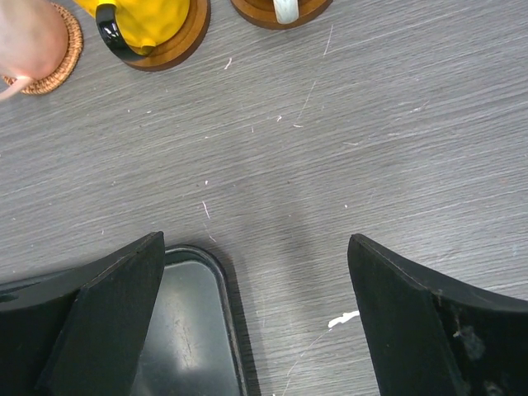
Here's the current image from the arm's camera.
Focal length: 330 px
Q: how far ahead along the gripper direction is the bare woven coaster at (44,86)
Use cm. A rough figure will do.
A: 22 cm forward.
Q: Is the gripper to the left of the bare woven coaster at (44,86) in the image? Write 1 for yes and 0 for no.
A: 0
